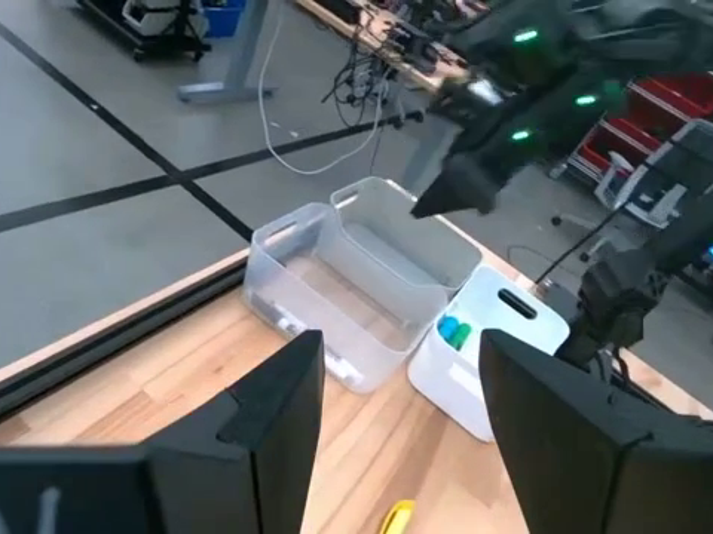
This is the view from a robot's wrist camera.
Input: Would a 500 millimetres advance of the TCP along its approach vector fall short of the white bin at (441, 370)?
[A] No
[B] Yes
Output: [A]
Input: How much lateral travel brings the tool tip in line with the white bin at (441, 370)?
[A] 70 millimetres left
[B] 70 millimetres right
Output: [B]
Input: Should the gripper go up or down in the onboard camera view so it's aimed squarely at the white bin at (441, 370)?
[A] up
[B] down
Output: [B]
